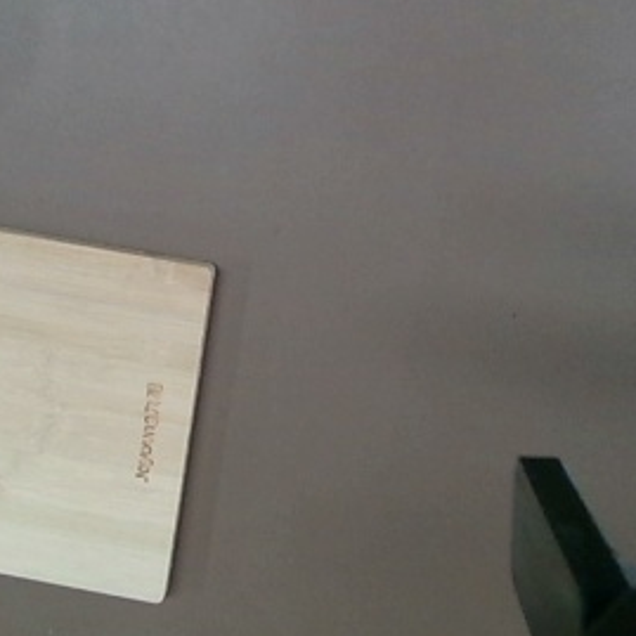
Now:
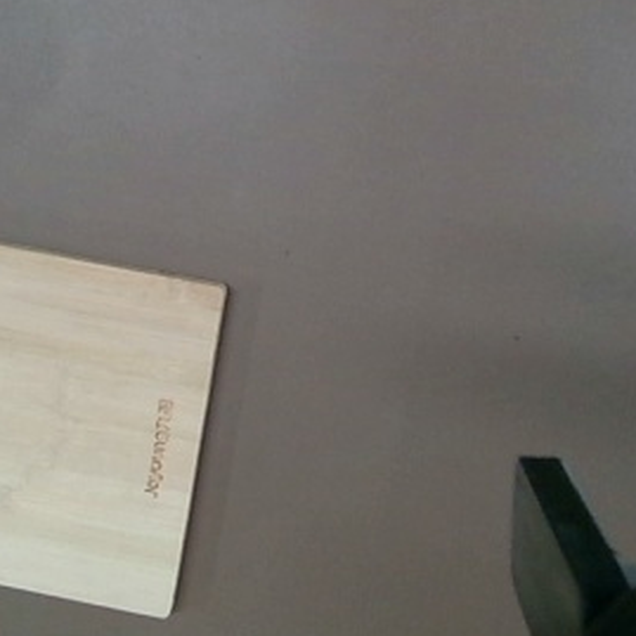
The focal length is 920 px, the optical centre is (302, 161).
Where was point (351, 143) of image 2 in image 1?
[340, 117]
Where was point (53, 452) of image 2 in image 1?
[41, 438]
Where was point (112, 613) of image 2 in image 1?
[105, 598]
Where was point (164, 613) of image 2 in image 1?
[157, 598]
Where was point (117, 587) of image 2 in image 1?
[109, 573]
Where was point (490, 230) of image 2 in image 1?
[486, 205]
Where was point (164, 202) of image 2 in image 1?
[149, 181]
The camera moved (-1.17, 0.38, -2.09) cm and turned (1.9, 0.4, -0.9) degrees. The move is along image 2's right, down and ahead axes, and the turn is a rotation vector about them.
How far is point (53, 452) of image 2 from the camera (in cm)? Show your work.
In image 1: (41, 438)
Lens distortion: small
Without the rotation = (41, 438) rotated by (-1.9, -0.4, 0.9) degrees = (27, 468)
Shift in x = 27 − 53 = -26 px
Pixels from centre = 27 − 302 = -275 px
Depth = (focal length × move right − pixels from centre × move ahead) ÷ shift = (920 × (-1.17) − (-275) × (-2.09)) ÷ (-26) = (-1076.4 − 574.75) ÷ (-26) = -1651.15 ÷ (-26) = 63.5 cm
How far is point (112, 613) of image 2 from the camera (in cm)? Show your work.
In image 1: (105, 598)
Lens distortion: small
Without the rotation = (105, 598) rotated by (-1.9, -0.4, 0.9) degrees = (88, 633)
Shift in x = 88 − 112 = -24 px
Pixels from centre = 88 − 302 = -214 px
Depth = (focal length × move right − pixels from centre × move ahead) ÷ shift = (920 × (-1.17) − (-214) × (-2.09)) ÷ (-24) = (-1076.4 − 447.26) ÷ (-24) = -1523.66 ÷ (-24) = 63.5 cm
